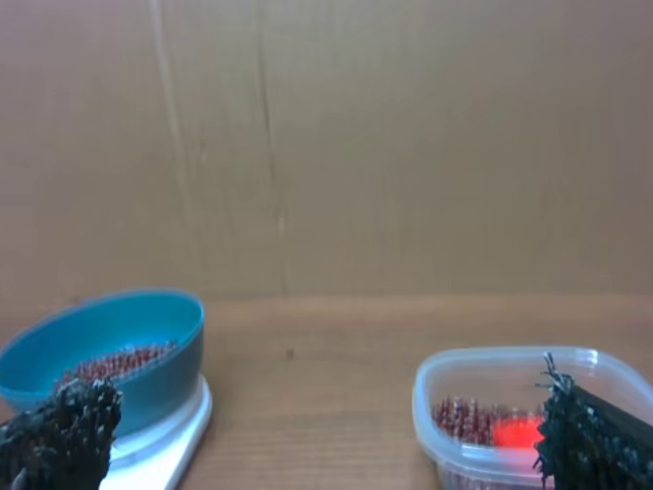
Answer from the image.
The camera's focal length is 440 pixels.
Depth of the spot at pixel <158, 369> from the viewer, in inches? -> 13.1
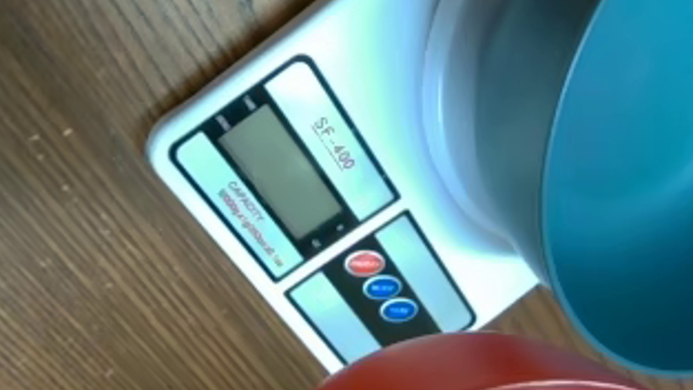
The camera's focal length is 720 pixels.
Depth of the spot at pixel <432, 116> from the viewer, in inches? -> 9.7
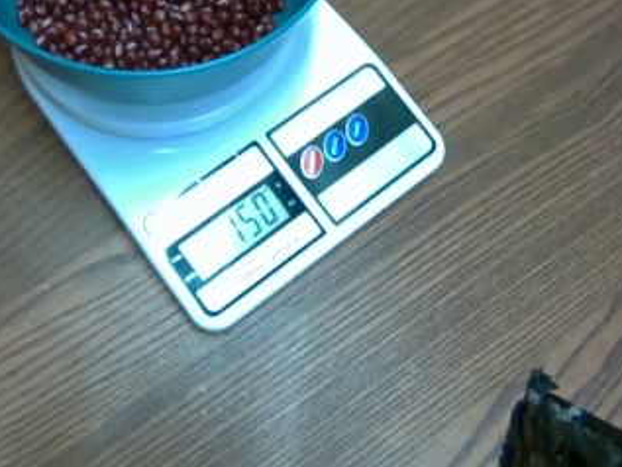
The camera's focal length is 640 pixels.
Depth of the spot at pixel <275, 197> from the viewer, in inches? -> 11.9
